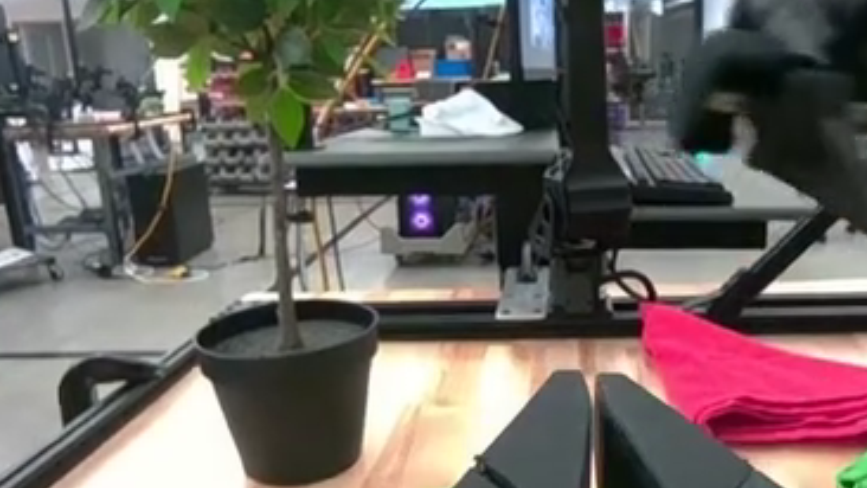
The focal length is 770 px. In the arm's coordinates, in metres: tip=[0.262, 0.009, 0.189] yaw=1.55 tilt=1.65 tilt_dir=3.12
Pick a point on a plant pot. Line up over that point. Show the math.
Plant pot: at (290, 394)
Spot straight below the gripper: below the picture
Gap right in the picture ≈ -0.165 m
Gap up in the picture ≈ 0.350 m
Picture right, in the arm's axes = (cos(yaw), sin(yaw)) = (cos(1.55), sin(1.55)) = (0.021, 1.000)
Picture up, in the arm's axes = (-sin(yaw), cos(yaw)) = (-1.000, 0.021)
Move = gap right * picture right + gap up * picture up = -0.165 * (0.021, 1.000) + 0.350 * (-1.000, 0.021) = (-0.353, -0.158) m
New position = tip + move = (0.262, 0.009) + (-0.353, -0.158) = (-0.091, -0.149) m
Length of the move = sqrt((-0.353)^2 + (-0.158)^2) = 0.387 m
Lined up to begin with (within 0.02 m)? 0.387 >= 0.02, so no
